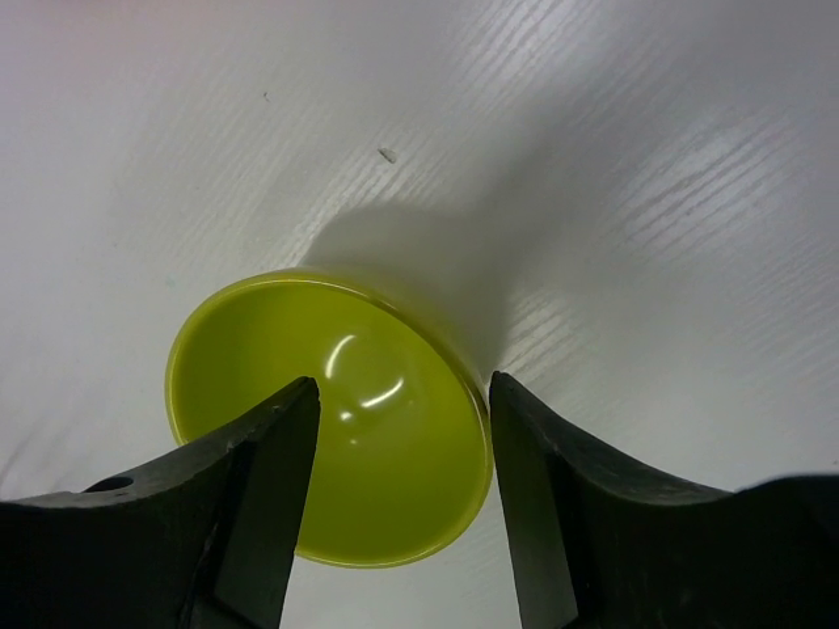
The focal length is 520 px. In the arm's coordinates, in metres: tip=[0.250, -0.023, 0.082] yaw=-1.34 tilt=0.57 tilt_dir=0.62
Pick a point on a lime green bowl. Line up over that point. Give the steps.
Lime green bowl: at (403, 459)
Spot straight below the gripper: (445, 314)
Error right in the image ~ -0.013 m
Error up in the image ~ -0.055 m
Image right, in the arm's axes = (cos(yaw), sin(yaw)) = (cos(-1.34), sin(-1.34)) = (0.229, -0.973)
Image up, in the arm's axes = (-sin(yaw), cos(yaw)) = (0.973, 0.229)
Move = error right * image right + error up * image up = -0.013 * (0.229, -0.973) + (-0.055) * (0.973, 0.229) = (-0.056, 0.000) m
Target = tip + move = (0.250, -0.023) + (-0.056, 0.000) = (0.194, -0.023) m
Distance to move = sqrt((-0.056)**2 + 0.000**2) = 0.056 m
Lined up to begin with (within 0.02 m)? 0.056 >= 0.02, so no
